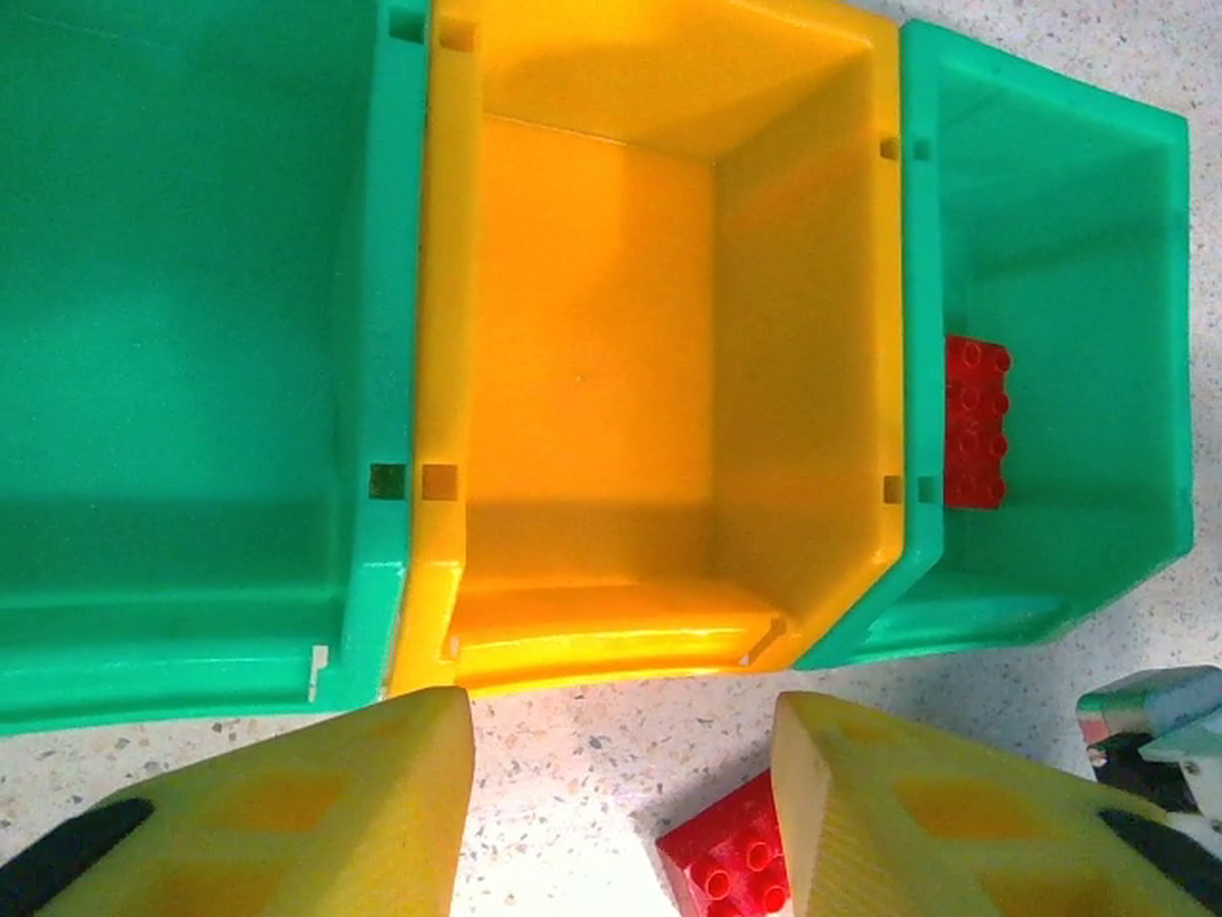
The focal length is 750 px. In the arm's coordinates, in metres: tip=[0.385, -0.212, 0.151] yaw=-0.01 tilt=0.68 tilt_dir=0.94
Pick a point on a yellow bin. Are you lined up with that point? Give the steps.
Yellow bin: at (659, 488)
Spot straight below the gripper: (458, 623)
Error right in the picture: about 0.075 m
Error up in the picture: about 0.034 m
Picture right, in the arm's axes = (cos(yaw), sin(yaw)) = (cos(-0.01), sin(-0.01)) = (1.000, -0.010)
Picture up, in the arm's axes = (-sin(yaw), cos(yaw)) = (0.010, 1.000)
Move = error right * picture right + error up * picture up = 0.075 * (1.000, -0.010) + 0.034 * (0.010, 1.000) = (0.075, 0.033) m
Target = tip + move = (0.385, -0.212) + (0.075, 0.033) = (0.460, -0.179) m
Length of the move = sqrt(0.075^2 + 0.033^2) = 0.082 m
Lined up (within 0.02 m)? 0.082 >= 0.02, so no
